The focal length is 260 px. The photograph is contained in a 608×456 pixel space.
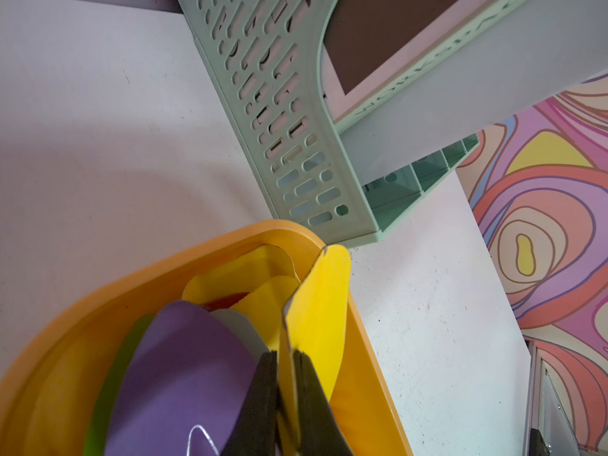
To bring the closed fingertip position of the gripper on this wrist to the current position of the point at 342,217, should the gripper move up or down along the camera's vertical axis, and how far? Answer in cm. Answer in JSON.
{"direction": "up", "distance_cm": 5.6}

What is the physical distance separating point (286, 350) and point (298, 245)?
80 mm

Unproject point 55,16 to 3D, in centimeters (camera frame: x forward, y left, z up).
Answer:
(14.5, 15.6, 12.5)

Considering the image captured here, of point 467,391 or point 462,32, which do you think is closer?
point 462,32

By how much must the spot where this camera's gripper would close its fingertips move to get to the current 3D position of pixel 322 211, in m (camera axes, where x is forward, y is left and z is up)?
(0.091, -0.020, 0.060)

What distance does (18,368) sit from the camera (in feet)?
0.227

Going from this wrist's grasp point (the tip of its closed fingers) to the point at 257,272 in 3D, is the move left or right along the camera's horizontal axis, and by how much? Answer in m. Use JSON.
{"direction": "left", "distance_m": 0.021}

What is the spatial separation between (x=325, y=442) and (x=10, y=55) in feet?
0.744

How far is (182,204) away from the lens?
0.566 feet

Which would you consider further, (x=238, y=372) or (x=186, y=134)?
(x=186, y=134)

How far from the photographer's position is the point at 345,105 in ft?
0.495

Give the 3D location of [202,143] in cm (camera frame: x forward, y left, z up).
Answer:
(19.3, 8.0, 6.3)

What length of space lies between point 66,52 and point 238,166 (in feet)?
0.412

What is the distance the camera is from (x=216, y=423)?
10.2 cm

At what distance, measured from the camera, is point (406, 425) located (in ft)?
0.931

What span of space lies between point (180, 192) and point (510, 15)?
20.2 centimetres

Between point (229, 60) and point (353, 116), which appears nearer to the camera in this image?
point (353, 116)

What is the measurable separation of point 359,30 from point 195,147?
13.0cm

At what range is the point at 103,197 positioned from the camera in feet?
0.467

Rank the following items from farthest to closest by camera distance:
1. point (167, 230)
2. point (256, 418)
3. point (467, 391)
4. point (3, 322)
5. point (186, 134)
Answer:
1. point (467, 391)
2. point (186, 134)
3. point (167, 230)
4. point (3, 322)
5. point (256, 418)

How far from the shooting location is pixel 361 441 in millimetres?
192

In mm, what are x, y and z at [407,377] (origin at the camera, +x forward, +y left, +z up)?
(303, -115, -158)

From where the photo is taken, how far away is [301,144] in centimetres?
17.7

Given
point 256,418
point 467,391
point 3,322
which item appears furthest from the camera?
point 467,391

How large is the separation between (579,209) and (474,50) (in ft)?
1.908

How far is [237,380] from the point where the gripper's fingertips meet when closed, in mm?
28

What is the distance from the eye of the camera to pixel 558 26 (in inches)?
4.69
